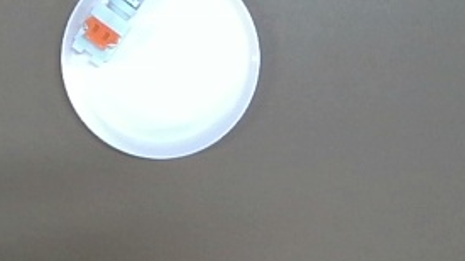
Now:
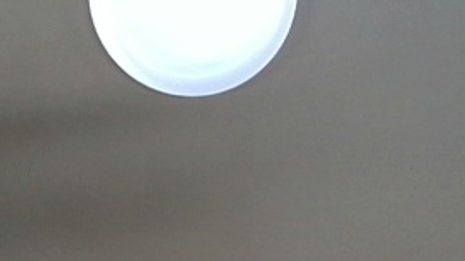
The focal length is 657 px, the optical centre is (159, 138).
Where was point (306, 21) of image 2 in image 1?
[269, 85]
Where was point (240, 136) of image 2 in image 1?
[210, 195]
